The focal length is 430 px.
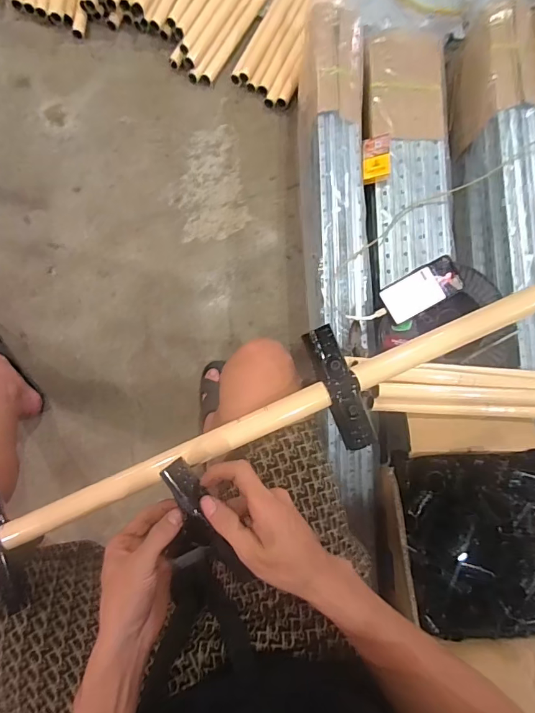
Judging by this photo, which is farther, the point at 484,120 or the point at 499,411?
the point at 484,120

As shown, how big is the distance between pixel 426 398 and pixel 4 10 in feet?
4.156

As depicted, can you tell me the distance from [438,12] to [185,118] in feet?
2.121

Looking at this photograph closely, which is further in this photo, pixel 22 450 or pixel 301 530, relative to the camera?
pixel 22 450

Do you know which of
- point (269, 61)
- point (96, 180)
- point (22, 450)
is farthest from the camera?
point (269, 61)

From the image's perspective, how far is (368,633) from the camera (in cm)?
34.1

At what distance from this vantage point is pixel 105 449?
88.3cm

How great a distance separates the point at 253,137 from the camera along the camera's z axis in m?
1.108

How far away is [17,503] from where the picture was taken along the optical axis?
79.8 cm

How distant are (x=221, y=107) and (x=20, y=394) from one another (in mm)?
808

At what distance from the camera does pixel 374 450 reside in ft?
2.742

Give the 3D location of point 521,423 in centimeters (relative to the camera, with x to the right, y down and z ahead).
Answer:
(46.4, 13.7, 84.7)

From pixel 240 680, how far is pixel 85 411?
67.2cm

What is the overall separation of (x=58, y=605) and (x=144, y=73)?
1139 millimetres

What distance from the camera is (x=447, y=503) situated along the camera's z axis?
0.772m

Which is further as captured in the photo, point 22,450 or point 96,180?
point 96,180

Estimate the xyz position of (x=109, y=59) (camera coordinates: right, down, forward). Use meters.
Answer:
(-0.375, -0.666, 1.081)

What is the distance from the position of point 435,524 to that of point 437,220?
25.85 inches

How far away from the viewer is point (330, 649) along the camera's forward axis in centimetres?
40.5

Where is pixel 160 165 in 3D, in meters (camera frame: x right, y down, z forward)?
(-0.256, -0.426, 1.054)

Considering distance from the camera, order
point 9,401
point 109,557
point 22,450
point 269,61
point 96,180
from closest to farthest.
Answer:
point 109,557 < point 9,401 < point 22,450 < point 96,180 < point 269,61

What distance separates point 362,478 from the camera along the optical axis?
2.677 feet

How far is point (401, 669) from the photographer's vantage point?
0.340 meters
